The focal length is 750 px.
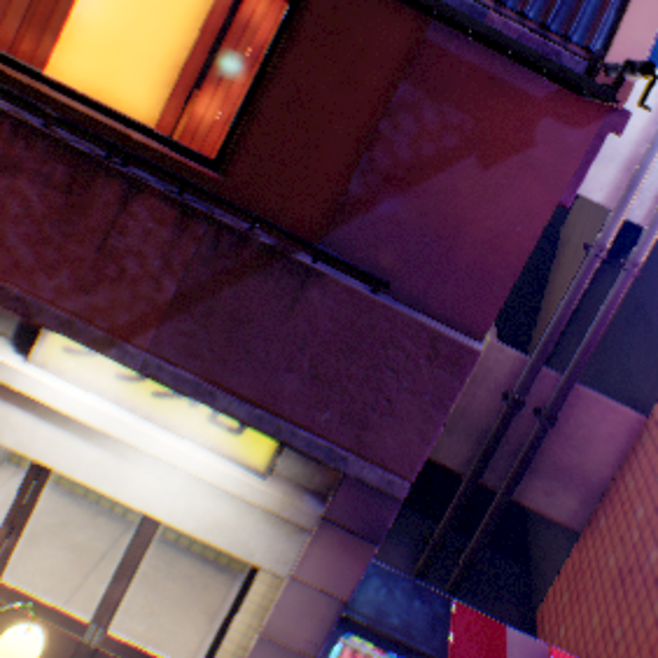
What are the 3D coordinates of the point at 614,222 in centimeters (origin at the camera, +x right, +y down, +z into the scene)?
(392, -140, 974)

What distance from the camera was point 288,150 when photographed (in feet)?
20.5

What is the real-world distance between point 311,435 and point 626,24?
3515 millimetres

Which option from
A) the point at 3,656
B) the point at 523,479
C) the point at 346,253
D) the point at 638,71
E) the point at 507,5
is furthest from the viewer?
the point at 523,479

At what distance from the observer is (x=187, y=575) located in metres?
10.5

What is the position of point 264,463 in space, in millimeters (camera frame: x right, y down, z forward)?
(-447, 1026, 6728)

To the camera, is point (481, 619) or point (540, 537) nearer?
point (481, 619)

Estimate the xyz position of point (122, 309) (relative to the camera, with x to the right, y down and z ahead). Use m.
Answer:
(-1.32, -0.19, 5.49)

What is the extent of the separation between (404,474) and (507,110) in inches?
102

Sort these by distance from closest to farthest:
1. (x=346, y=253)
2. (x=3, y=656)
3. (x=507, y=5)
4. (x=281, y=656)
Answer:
(x=507, y=5) → (x=346, y=253) → (x=3, y=656) → (x=281, y=656)

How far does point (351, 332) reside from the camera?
521 cm

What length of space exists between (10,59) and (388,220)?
3759 mm

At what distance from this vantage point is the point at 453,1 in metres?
4.47

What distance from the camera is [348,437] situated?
5465 mm

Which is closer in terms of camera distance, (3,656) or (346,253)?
(346,253)

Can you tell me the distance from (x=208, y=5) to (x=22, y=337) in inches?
125

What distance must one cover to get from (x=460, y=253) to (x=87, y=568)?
685 centimetres

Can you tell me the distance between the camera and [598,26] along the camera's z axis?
4411 mm

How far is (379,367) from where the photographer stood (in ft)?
17.2

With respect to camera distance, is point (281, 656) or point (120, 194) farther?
point (281, 656)

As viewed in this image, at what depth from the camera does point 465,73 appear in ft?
15.1

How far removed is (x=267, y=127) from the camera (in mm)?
6223

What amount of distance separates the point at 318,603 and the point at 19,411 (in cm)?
289
